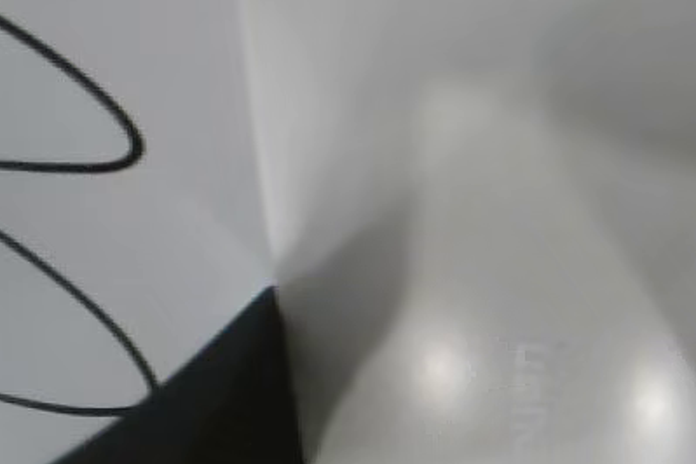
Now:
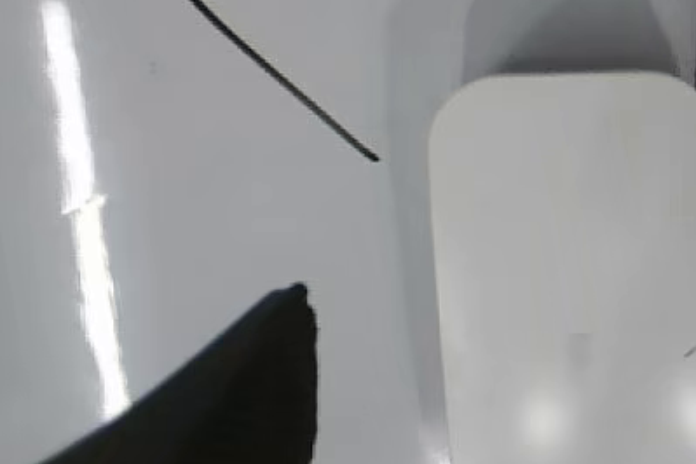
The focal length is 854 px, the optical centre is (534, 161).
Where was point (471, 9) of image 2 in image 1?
out of view
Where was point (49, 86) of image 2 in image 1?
out of view
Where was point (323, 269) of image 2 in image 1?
out of view
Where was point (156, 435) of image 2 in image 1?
on the gripper
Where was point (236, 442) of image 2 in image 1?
on the gripper
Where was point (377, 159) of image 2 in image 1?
out of view
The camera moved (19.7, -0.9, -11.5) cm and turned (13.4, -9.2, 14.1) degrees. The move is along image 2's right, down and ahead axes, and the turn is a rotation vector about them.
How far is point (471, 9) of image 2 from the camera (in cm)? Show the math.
Same point in image 1: out of view, so can't triangulate
Depth ≈ 19.8 cm
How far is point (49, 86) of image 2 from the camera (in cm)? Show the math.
Same point in image 1: out of view, so can't triangulate
Depth ≈ 21.2 cm
